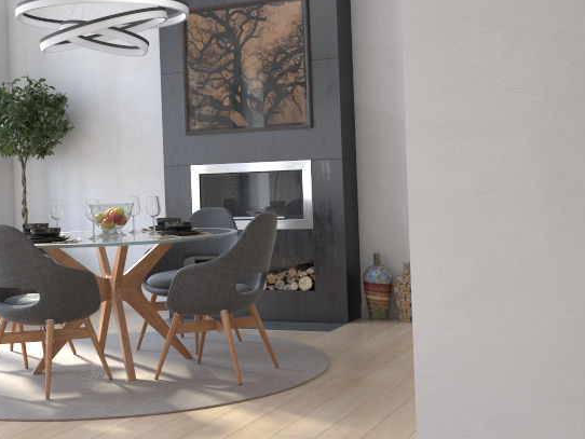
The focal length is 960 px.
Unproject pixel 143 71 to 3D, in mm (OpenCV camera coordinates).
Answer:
(-1256, -1242, 7954)

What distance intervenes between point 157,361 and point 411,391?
1.67 meters

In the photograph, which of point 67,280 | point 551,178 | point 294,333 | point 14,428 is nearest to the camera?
point 551,178

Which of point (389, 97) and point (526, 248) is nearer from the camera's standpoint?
point (526, 248)

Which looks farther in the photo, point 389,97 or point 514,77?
point 389,97

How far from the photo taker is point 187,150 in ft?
24.5

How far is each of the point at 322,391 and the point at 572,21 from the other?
123 inches

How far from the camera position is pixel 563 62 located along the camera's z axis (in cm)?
204

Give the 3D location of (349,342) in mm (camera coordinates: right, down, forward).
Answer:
(363, 791, 6225)

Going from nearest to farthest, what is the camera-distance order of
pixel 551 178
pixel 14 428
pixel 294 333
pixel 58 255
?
pixel 551 178
pixel 14 428
pixel 58 255
pixel 294 333

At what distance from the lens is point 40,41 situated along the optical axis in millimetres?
5383

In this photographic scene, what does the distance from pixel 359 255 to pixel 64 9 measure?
11.2 feet

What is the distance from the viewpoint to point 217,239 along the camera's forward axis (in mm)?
6385

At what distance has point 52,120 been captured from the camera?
8.09m

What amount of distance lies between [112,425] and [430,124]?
263 centimetres

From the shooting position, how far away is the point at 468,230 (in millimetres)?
2137

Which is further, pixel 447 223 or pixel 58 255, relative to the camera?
pixel 58 255

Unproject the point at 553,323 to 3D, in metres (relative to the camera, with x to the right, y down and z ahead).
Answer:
(0.56, 0.22, 2.08)

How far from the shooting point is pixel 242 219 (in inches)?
289

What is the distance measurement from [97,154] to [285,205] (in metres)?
1.95

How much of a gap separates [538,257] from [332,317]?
198 inches

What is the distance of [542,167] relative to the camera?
81.5 inches

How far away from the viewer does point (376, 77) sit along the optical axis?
7183mm
